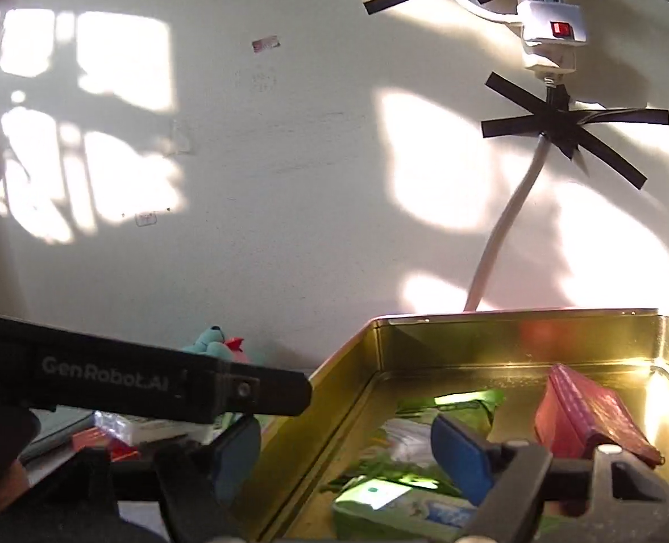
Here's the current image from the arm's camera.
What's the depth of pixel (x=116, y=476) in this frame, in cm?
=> 7.6 cm
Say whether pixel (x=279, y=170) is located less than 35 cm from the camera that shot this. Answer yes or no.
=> no
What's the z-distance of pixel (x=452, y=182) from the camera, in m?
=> 0.433 m
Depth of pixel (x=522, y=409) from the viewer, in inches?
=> 12.8 in
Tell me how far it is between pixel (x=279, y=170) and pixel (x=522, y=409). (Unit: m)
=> 0.351 m
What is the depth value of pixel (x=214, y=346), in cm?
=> 41.7 cm
